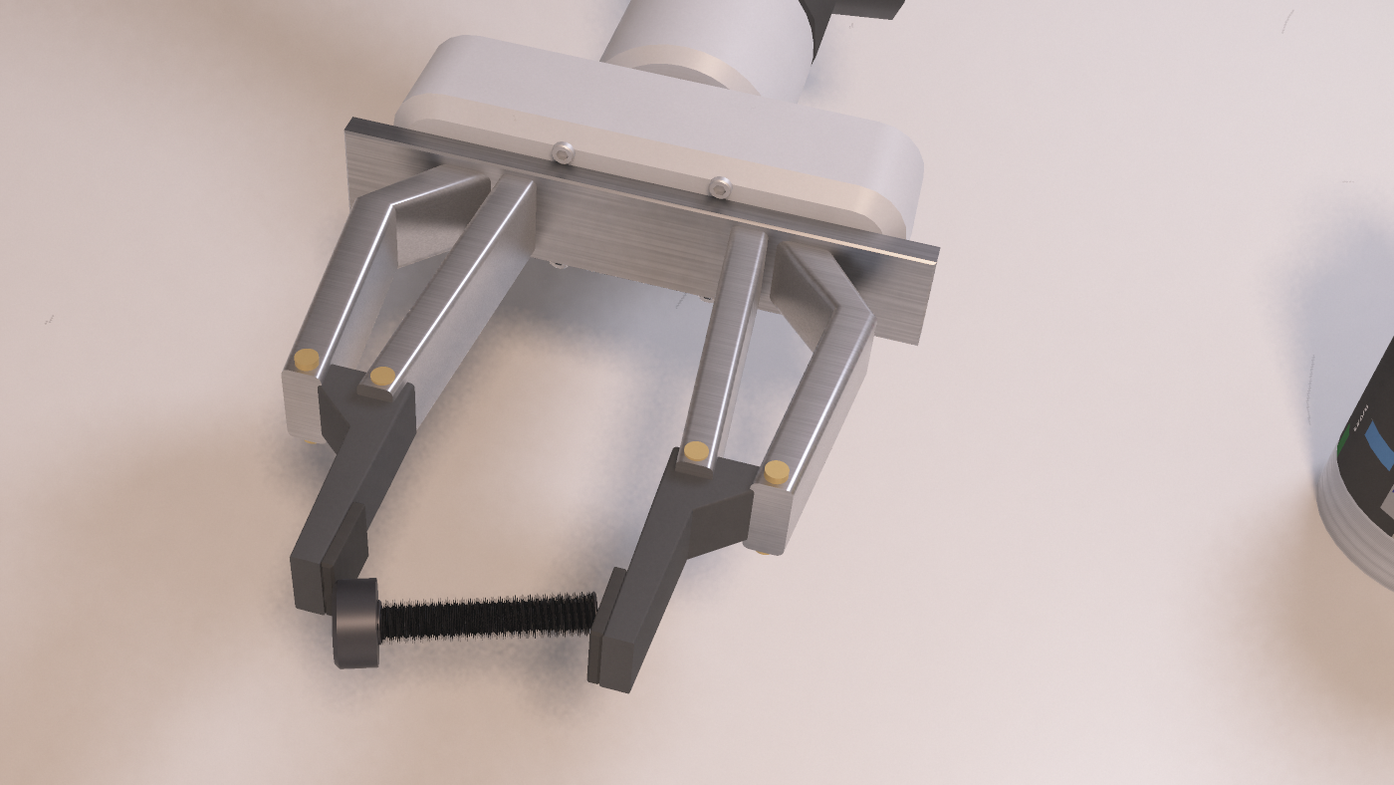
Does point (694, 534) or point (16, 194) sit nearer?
point (694, 534)

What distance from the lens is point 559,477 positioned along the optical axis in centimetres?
45.9

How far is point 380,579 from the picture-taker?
428 millimetres

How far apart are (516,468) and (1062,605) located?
139mm

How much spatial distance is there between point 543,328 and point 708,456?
6.82 inches

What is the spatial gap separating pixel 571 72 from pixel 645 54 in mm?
18

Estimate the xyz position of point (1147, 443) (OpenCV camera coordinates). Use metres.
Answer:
(0.122, 0.014, 0.500)

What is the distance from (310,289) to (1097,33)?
1.014ft

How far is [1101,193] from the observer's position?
0.583m

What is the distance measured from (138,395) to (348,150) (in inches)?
4.17

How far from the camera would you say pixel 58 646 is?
15.79 inches

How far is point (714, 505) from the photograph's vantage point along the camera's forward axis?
1.084ft

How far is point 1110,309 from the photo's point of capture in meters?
0.540

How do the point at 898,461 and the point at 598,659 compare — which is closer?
the point at 598,659

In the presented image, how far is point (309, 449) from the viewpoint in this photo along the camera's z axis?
45.4 centimetres

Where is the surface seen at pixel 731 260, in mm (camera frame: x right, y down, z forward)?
(7, -27, 373)

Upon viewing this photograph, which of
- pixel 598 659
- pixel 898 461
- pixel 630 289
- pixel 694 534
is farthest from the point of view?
pixel 630 289

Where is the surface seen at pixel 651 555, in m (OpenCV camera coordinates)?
(-0.008, 0.028, 0.320)

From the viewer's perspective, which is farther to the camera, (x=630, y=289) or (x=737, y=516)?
(x=630, y=289)

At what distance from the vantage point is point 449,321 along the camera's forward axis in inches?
14.12

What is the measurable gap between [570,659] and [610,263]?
9.2 centimetres

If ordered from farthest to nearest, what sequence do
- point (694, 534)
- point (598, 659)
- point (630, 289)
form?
point (630, 289), point (694, 534), point (598, 659)

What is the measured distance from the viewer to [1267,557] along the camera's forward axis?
0.474 meters
